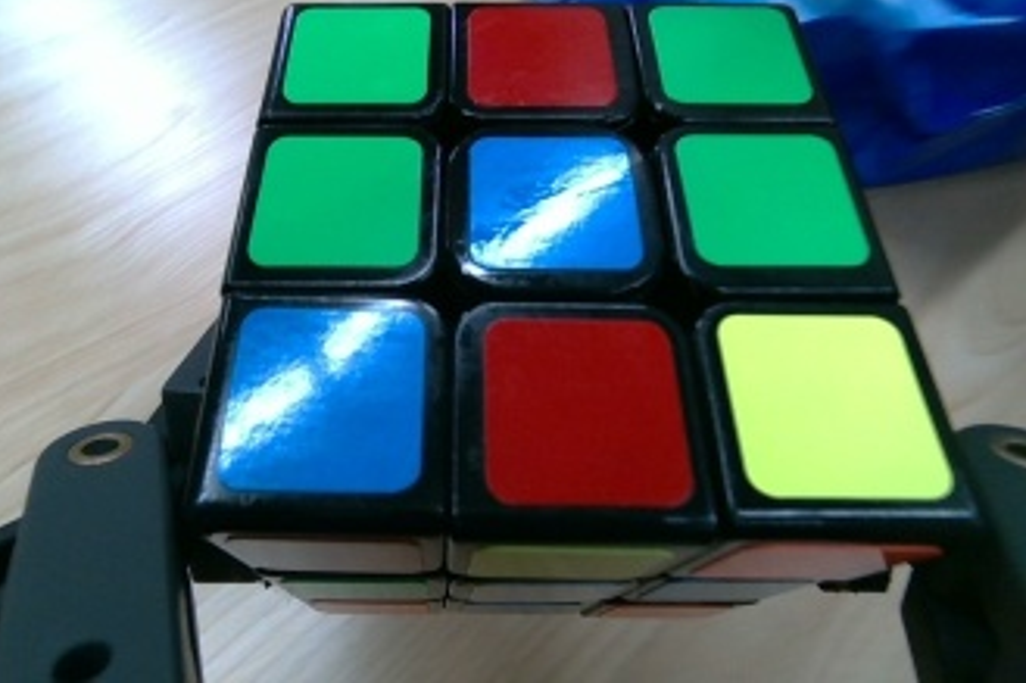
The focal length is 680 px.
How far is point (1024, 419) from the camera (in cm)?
15.8
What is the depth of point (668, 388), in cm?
6.3
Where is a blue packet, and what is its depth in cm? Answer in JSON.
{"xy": [955, 35], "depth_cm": 16.9}
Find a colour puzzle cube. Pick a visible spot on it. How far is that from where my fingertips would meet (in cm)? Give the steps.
Where the fingertips would meet: pixel (502, 320), depth ≈ 11.2 cm
Colour puzzle cube: pixel (572, 400), depth ≈ 6.3 cm
Forward = object depth - fingertip depth = 6.3 - 11.2 = -4.9 cm
Right of the fingertips ≈ 0.2 cm
Down from the fingertips ≈ 0.7 cm
Total distance = sqrt(forward^2 + right^2 + down^2) = sqrt((-4.9)^2 + 0.2^2 + 0.7^2) = 5.0 cm
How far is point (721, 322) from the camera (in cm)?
6.7
